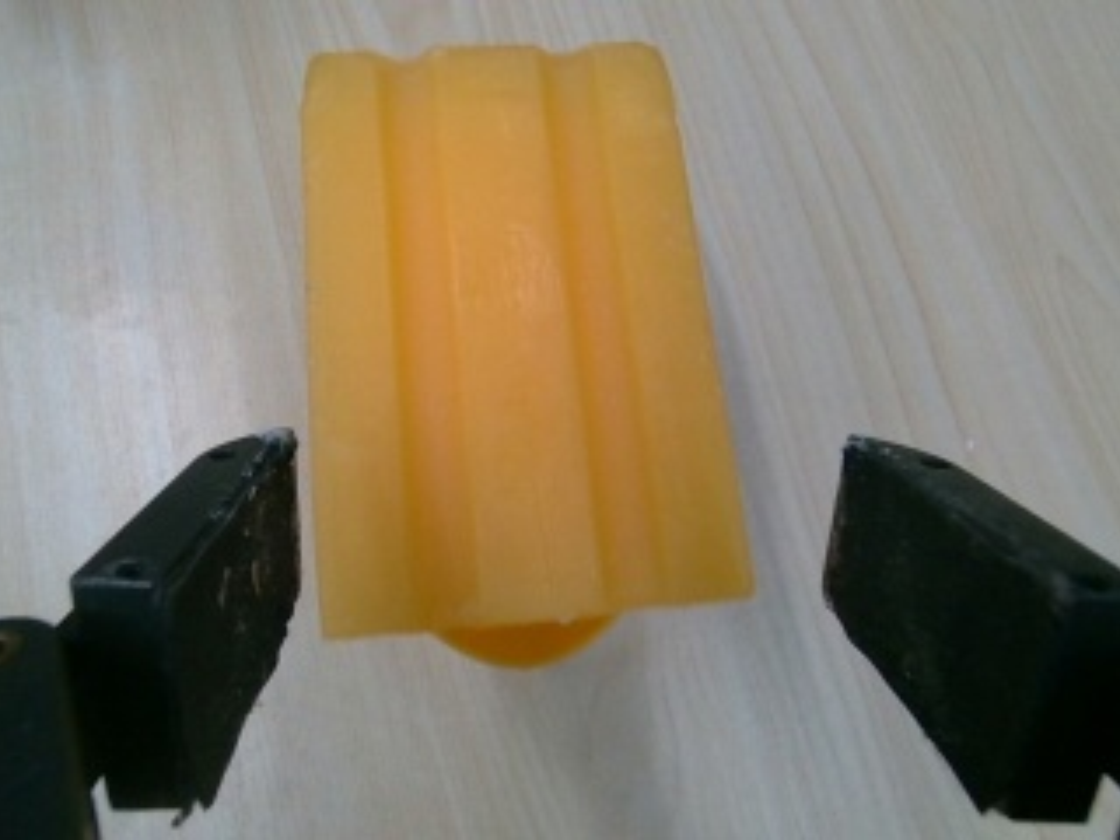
[INFO] the yellow-orange block - width: 3 inches
[INFO] depth at the yellow-orange block: 5 inches
[INFO] est. length of the yellow-orange block: 5 inches
